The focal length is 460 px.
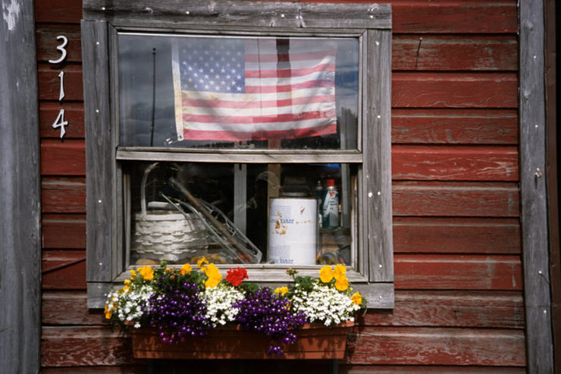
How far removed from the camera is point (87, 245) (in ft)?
8.05

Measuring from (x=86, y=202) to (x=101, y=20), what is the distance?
3.19 feet

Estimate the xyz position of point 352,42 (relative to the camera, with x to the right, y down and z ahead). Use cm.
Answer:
(39, -80, 254)

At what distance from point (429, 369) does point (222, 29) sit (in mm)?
2183

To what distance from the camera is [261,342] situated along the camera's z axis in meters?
2.32

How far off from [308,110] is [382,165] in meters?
0.50

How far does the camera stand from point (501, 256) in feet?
8.35

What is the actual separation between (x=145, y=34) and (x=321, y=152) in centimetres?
115

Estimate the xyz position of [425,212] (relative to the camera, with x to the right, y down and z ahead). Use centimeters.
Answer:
(80, 14, 254)

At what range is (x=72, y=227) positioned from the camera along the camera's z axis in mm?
2498

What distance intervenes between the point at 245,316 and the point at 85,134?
1.28 m

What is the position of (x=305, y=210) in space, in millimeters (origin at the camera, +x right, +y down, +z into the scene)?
(144, 133, 2609)

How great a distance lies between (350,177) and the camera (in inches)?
103

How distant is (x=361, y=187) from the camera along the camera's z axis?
253 centimetres

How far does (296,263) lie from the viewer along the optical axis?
8.47 feet

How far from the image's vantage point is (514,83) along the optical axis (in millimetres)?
2543

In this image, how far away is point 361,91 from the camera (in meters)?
2.52

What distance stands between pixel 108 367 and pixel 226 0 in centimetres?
210
